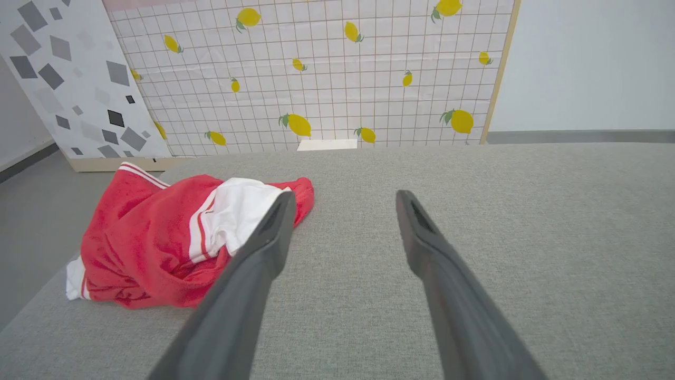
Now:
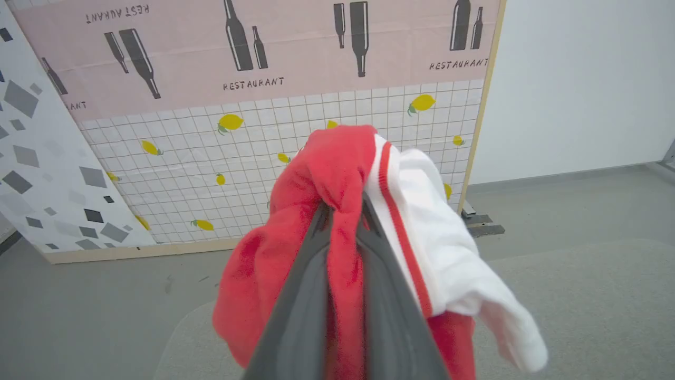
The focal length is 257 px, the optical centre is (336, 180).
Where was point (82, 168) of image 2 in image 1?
[108, 63]
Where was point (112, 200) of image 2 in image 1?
[133, 101]
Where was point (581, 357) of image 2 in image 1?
[607, 197]
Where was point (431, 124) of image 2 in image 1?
[455, 35]
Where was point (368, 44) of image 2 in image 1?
out of view
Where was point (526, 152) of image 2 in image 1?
[561, 99]
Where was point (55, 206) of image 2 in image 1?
[82, 104]
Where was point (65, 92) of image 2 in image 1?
out of view
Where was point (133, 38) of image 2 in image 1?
out of view
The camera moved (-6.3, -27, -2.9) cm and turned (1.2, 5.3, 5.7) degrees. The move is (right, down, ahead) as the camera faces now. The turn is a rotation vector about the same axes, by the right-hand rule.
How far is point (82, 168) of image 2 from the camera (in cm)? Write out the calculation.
In image 1: (108, 63)
Lens distortion: too large to triangulate
Depth ≈ 82.5 cm
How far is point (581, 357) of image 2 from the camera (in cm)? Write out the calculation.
In image 1: (607, 197)
Lens distortion: too large to triangulate
Depth ≈ 35.7 cm
